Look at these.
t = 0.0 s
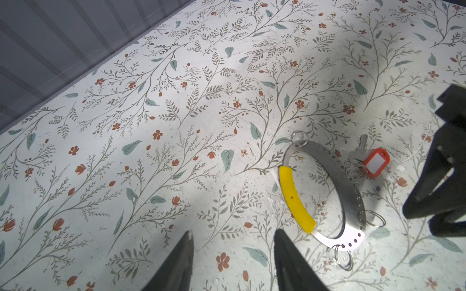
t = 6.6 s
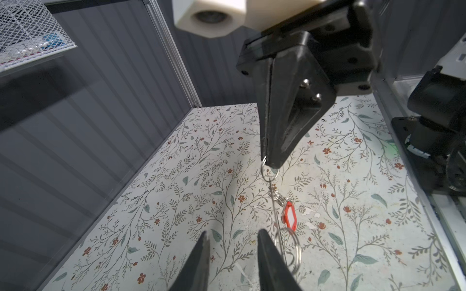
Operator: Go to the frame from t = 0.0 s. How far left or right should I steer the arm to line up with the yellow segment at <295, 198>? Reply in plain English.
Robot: Close to 8.2 cm right.
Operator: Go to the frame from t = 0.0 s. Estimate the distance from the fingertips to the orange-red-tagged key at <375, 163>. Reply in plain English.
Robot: approx 22.9 cm
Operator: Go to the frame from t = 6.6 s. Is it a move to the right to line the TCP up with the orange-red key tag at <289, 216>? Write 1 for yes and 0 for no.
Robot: 1
